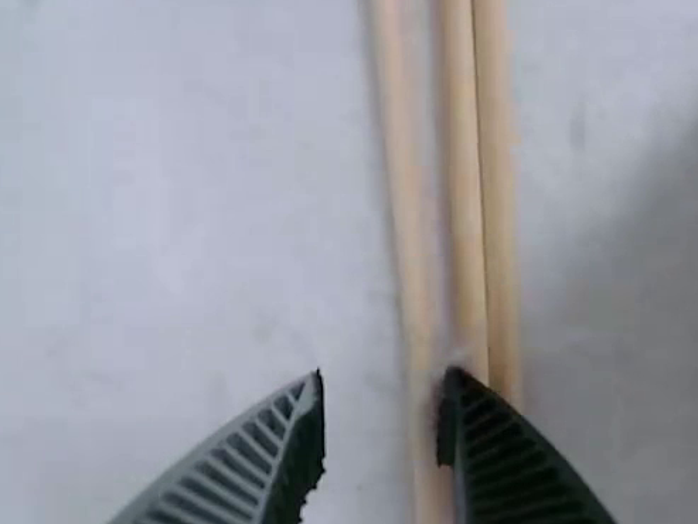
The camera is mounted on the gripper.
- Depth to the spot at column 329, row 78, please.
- 12.7 cm
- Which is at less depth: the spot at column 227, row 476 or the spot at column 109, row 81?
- The spot at column 227, row 476
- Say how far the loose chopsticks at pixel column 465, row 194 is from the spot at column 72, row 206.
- 8.0 cm
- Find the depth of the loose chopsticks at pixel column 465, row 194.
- 12.6 cm
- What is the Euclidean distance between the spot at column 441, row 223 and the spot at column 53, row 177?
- 8.0 cm
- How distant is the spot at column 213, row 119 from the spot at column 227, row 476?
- 7.0 cm
